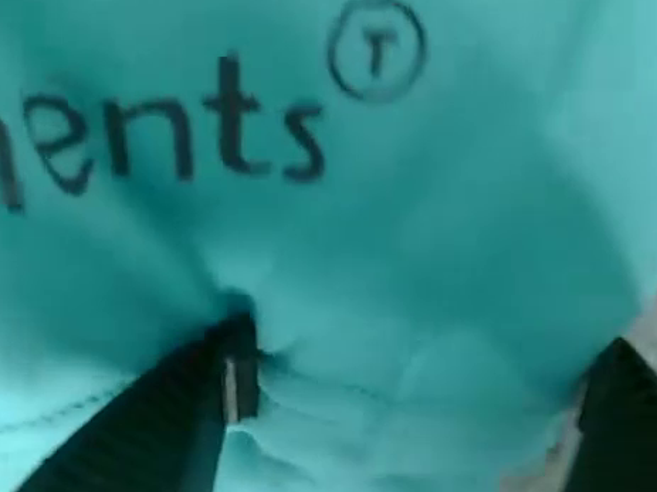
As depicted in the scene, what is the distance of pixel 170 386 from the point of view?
10.6 cm

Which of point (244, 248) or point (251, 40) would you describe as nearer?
point (251, 40)

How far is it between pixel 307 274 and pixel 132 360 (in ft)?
0.123

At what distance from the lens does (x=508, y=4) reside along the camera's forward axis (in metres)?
0.093

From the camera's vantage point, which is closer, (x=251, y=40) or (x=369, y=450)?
(x=251, y=40)

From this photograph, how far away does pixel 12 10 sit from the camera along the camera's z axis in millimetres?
87

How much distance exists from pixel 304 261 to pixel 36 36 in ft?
0.183

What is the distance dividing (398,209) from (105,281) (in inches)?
2.08

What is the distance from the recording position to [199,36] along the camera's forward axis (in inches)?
3.61

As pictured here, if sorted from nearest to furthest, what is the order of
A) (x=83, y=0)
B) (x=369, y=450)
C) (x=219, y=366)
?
(x=83, y=0) → (x=219, y=366) → (x=369, y=450)

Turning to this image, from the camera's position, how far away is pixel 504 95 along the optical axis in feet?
0.329

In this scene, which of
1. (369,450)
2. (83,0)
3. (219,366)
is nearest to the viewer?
(83,0)

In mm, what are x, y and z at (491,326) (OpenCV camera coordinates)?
(31, 15, 125)

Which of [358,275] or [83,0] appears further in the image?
[358,275]

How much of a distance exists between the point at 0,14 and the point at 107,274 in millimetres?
45

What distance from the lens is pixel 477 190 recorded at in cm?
10.8

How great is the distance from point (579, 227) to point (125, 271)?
0.079 metres

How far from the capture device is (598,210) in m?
0.110

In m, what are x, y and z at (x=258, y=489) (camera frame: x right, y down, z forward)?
(-0.015, 0.053, 0.141)

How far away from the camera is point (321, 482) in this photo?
0.142 metres

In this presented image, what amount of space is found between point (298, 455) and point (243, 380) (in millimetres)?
29

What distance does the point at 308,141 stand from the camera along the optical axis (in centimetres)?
10.3

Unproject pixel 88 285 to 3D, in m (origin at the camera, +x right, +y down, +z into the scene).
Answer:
(-0.042, 0.007, 0.112)
